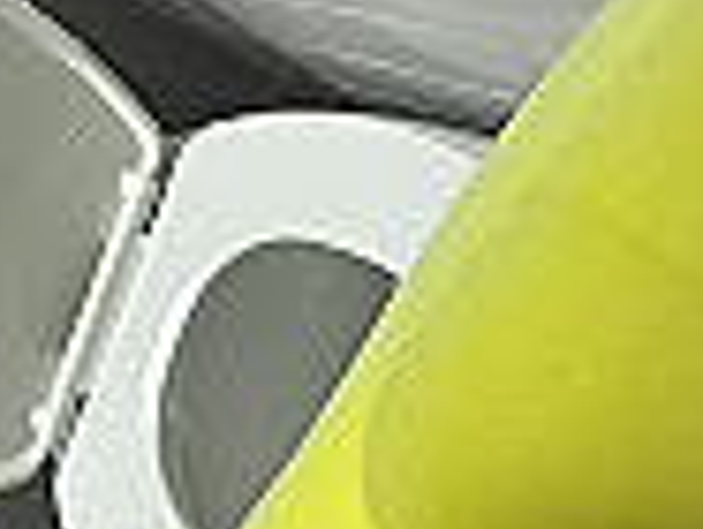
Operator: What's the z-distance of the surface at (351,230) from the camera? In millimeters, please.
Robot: 407 mm
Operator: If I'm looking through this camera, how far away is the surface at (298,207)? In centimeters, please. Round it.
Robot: 44 cm
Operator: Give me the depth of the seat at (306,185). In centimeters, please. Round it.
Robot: 43 cm
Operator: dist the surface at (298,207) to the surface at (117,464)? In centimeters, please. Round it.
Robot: 23 cm
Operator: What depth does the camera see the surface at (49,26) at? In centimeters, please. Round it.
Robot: 43 cm
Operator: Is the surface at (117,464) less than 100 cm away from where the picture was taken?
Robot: yes
